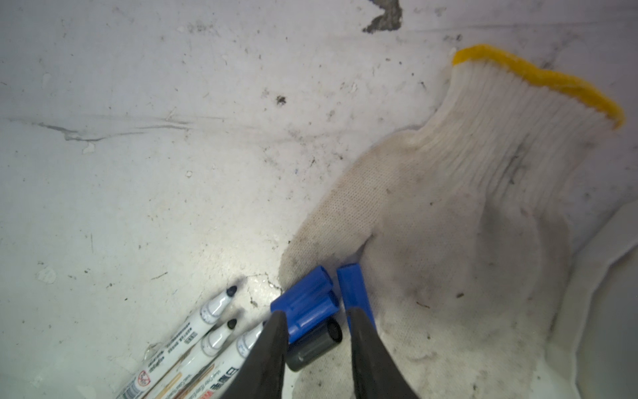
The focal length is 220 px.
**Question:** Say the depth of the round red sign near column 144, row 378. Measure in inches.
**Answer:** about 5.4 inches

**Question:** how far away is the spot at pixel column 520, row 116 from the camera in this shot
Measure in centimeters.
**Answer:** about 10.5 centimeters

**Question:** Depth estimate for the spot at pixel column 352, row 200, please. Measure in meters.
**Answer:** about 0.122 meters

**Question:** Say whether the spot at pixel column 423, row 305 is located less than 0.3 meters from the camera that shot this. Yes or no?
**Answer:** yes

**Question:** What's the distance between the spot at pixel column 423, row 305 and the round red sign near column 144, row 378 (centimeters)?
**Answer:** about 17.1 centimeters

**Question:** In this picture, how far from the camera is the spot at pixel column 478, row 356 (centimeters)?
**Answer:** about 11.7 centimeters

